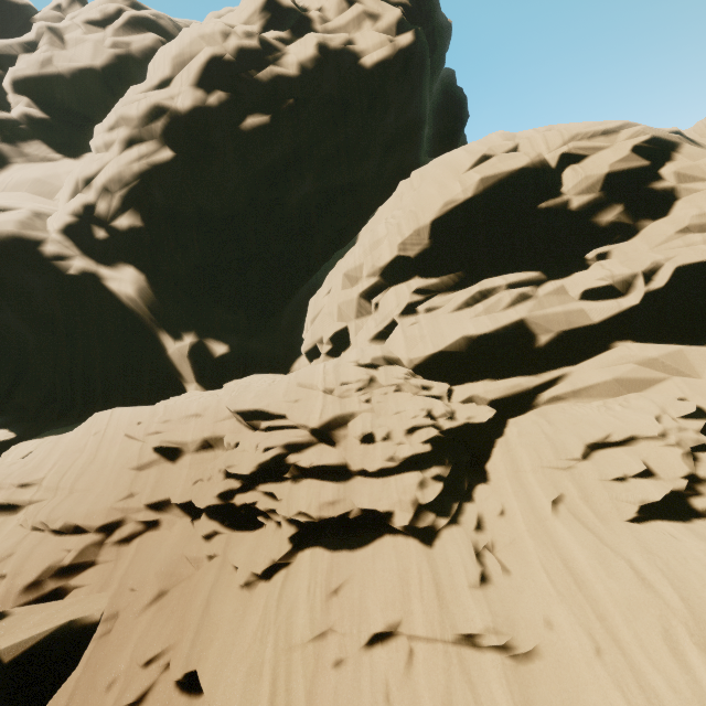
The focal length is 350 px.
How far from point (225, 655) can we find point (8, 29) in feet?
238

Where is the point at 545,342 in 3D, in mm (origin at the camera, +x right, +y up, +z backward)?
(6876, 374, -12609)

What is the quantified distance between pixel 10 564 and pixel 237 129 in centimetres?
2625

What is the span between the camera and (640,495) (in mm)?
8406

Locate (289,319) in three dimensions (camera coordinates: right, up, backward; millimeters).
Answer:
(-4433, 2352, -24672)

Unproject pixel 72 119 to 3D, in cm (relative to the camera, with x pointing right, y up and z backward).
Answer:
(-2726, 2266, -3428)

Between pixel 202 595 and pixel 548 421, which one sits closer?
pixel 202 595

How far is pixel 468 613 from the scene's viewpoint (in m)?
6.85

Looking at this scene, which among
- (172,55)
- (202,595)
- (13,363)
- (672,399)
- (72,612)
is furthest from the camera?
(172,55)

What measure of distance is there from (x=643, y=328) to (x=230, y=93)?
28.8 m

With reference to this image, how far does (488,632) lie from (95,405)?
2367cm

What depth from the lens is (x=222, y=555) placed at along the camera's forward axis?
966 cm

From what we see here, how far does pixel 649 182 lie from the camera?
1369 centimetres

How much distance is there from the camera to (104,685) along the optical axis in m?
8.02

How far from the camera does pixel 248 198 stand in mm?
26484

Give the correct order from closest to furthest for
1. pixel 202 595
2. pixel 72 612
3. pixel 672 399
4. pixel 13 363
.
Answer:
pixel 72 612, pixel 202 595, pixel 672 399, pixel 13 363

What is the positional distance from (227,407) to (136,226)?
18225 mm

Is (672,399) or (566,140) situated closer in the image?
(672,399)

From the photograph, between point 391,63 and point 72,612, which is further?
point 391,63

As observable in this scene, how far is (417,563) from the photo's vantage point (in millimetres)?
7898

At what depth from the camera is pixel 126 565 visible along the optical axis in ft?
34.7

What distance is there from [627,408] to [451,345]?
5.47 m

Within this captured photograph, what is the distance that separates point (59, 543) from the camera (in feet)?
36.2
